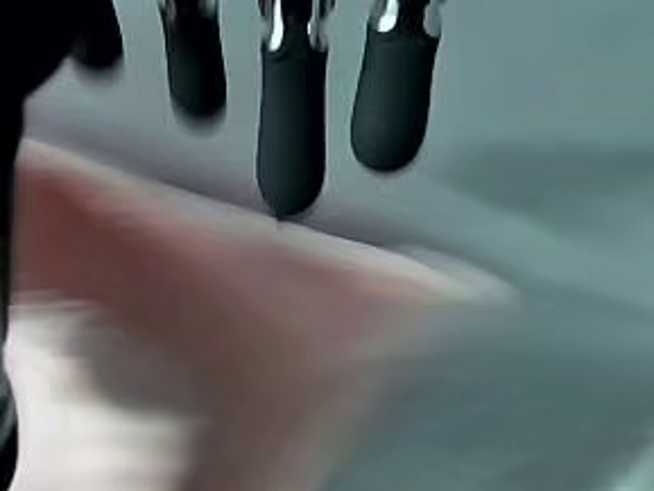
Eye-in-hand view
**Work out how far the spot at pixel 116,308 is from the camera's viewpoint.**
around 6.9 in

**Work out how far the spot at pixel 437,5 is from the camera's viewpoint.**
around 5.3 in

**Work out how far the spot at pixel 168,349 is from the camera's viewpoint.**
around 7.6 in

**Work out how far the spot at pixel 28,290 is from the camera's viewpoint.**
around 6.4 in

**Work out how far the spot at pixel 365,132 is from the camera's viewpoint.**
around 6.0 in

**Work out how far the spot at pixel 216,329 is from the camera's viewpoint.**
around 7.8 in

